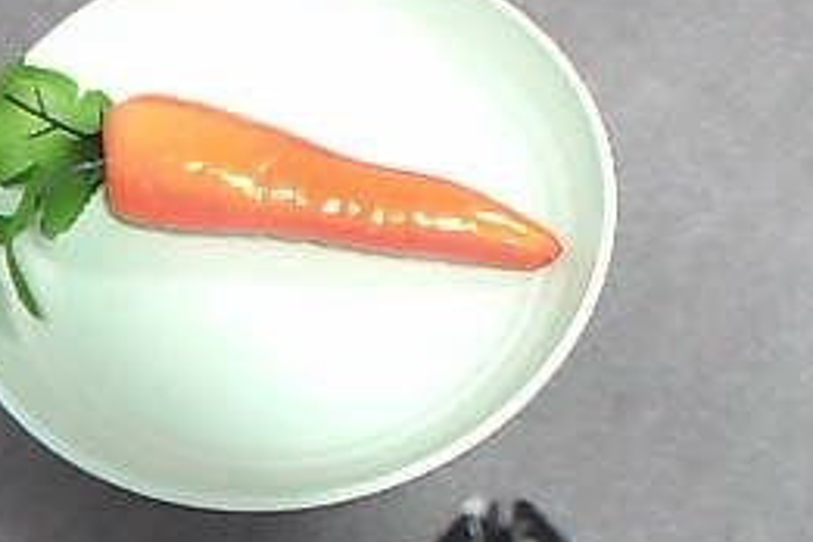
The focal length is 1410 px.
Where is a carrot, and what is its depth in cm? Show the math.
Location: (188, 166)
Edges: (105, 153), (518, 212)
Span in pixels = √((518 - 105)² + (212 - 153)²) = 417 px
Real span ≈ 12.6 cm
Depth = focal length × real span / span in pixels = 1410 × 12.6 / 417 = 42.6 cm
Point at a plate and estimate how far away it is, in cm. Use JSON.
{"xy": [222, 372], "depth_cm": 42.4}
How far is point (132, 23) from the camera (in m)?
0.465
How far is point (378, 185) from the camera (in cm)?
43.4
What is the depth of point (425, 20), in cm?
46.6
